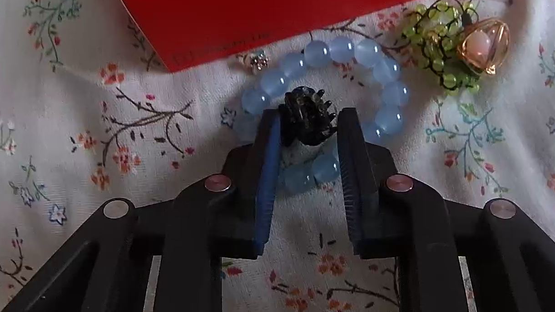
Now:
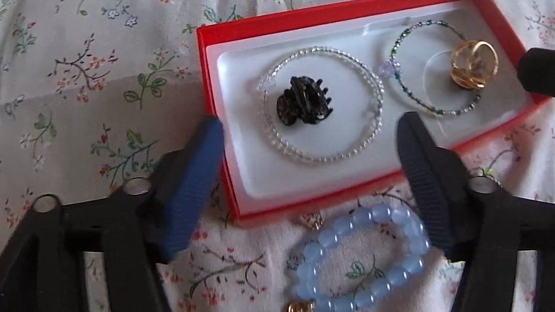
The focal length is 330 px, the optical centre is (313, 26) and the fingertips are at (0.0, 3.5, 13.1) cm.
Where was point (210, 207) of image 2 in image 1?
[133, 48]
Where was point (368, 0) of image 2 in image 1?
out of view
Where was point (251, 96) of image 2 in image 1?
out of view
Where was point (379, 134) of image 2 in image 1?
out of view
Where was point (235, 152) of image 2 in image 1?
out of view
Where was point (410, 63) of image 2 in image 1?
out of view
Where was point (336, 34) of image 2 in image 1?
out of view
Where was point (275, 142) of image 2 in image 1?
out of view
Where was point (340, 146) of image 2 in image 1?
out of view
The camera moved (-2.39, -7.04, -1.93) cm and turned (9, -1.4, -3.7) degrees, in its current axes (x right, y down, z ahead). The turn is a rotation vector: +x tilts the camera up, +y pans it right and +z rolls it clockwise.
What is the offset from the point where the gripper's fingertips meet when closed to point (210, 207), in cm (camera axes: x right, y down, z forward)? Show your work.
Same point in image 1: (133, 48)
Lens distortion: too large to triangulate
Depth ≈ 14.9 cm
Right of the camera ≈ -5.4 cm
Down from the camera ≈ 9.6 cm
Offset = (right, down, depth) - fingertips = (-5.4, 9.6, 14.9) - (0.0, 3.5, 13.1) = (-5.4, 6.1, 1.8) cm
Would closing now pinch that exact spot? no
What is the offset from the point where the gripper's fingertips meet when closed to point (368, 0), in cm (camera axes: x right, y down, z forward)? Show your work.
Same point in image 1: out of view, so can't triangulate
Depth ≈ 17.6 cm
Right of the camera = (x - centre x) * depth / focal length = (368 - 313) * 17.6 / 330 = 2.9 cm
Down from the camera = (y - centre y) * depth / focal length = (0 - 26) * 17.6 / 330 = -1.4 cm
Offset = (right, down, depth) - fingertips = (2.9, -1.4, 17.6) - (0.0, 3.5, 13.1) = (2.9, -4.9, 4.5) cm
Would closing now pinch that exact spot? no
